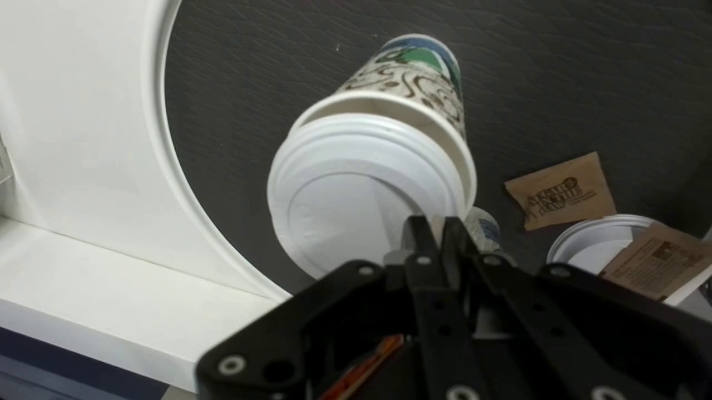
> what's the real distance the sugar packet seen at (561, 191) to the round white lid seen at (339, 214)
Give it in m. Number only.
0.181
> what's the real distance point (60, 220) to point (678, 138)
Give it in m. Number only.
0.627
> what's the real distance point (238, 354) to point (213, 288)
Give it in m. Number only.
0.446
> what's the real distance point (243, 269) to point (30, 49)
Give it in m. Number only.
0.280
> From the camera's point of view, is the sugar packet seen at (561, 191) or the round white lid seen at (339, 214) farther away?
sugar packet
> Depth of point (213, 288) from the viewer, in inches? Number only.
19.7
